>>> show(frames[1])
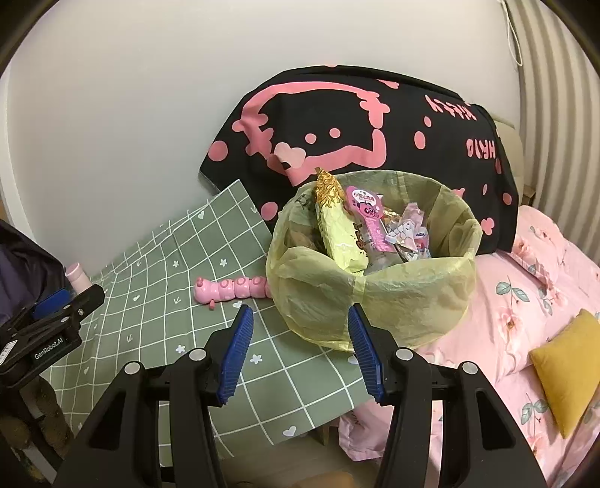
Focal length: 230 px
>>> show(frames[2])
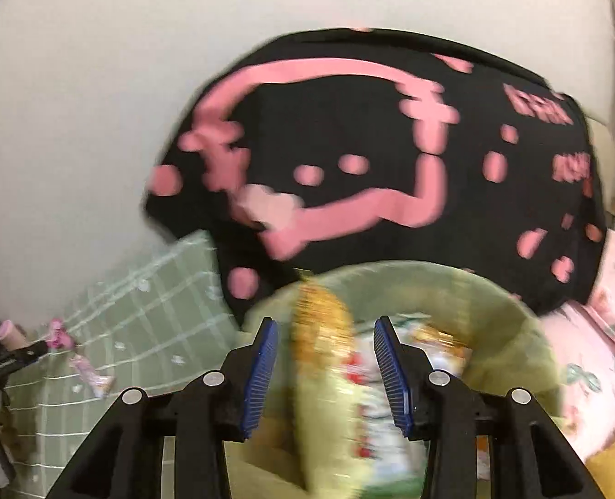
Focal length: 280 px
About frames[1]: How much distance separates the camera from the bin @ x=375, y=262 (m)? 0.222 m
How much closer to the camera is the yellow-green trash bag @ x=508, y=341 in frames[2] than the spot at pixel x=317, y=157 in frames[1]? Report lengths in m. 0.209 m
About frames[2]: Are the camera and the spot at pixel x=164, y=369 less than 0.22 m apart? Nope
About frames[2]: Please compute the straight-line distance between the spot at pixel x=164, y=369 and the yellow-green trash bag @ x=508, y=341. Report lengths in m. 0.364 m
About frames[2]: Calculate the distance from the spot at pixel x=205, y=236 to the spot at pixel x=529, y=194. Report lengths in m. 0.507 m
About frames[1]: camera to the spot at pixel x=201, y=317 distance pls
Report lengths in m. 0.303 m
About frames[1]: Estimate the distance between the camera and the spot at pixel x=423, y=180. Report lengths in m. 0.272 m
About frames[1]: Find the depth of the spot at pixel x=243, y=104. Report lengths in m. 0.361 m
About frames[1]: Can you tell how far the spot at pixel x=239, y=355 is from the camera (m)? 0.090 m
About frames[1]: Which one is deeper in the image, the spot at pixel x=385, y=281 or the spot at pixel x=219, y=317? The spot at pixel x=219, y=317
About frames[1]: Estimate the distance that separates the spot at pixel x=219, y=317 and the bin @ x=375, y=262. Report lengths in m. 0.218 m
